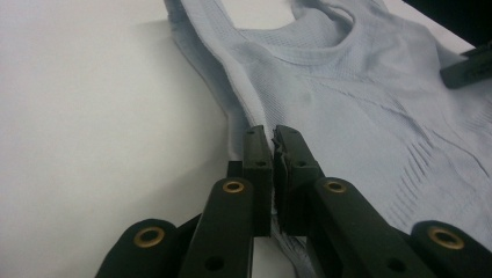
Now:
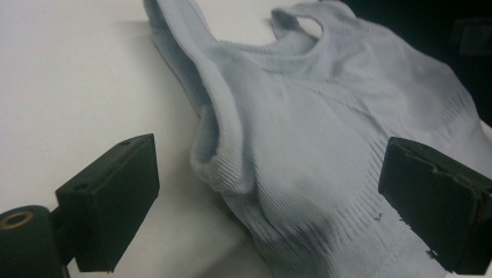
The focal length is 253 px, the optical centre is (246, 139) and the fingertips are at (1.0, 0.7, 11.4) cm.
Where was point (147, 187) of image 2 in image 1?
[227, 153]
